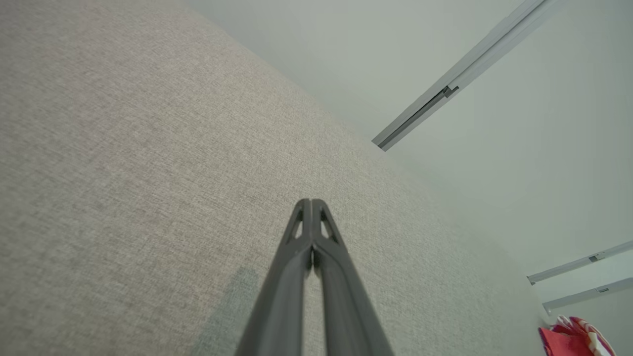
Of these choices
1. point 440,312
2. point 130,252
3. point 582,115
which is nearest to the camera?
point 130,252

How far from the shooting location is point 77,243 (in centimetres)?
10.9

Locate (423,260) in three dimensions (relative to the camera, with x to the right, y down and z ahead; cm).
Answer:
(11.9, 9.6, 26.4)

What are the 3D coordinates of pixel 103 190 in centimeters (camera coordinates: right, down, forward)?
(-11.1, 0.9, 12.6)

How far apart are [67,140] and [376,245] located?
23.4 cm

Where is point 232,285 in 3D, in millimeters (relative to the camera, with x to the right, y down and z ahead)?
(-46, 64, 138)

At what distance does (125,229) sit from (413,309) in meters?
0.221

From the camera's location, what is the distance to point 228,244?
14.9cm

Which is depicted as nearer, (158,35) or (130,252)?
(130,252)

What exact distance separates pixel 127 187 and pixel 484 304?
15.34 inches

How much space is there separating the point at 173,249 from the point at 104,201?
0.043 meters

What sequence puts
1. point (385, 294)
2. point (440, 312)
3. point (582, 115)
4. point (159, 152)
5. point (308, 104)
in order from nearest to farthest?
point (159, 152) → point (385, 294) → point (440, 312) → point (308, 104) → point (582, 115)

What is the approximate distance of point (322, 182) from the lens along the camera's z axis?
0.239 metres

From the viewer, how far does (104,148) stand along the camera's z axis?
0.138 meters

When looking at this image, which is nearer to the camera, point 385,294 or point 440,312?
point 385,294

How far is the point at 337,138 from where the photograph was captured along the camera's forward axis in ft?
1.041

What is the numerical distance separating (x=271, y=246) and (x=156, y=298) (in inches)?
2.72

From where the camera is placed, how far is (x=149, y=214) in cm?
13.3

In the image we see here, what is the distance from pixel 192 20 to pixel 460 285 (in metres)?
0.452

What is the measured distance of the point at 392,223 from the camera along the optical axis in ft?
0.883

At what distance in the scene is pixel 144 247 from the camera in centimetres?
12.3

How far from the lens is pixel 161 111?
17.6 cm

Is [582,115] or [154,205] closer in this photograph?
[154,205]
